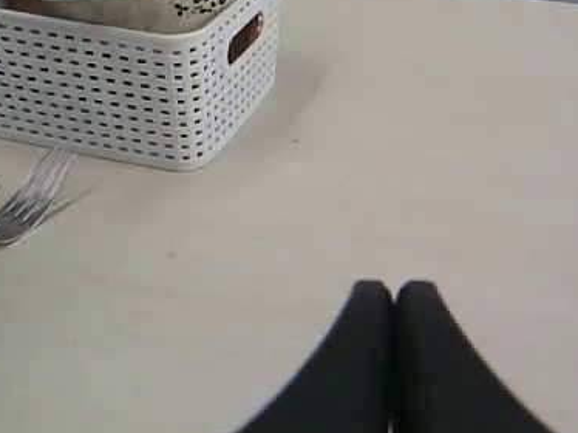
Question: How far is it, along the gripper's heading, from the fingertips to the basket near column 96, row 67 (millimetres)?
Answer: 297 mm

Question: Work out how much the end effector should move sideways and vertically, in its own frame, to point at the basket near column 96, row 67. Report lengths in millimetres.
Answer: left: 146 mm, down: 31 mm

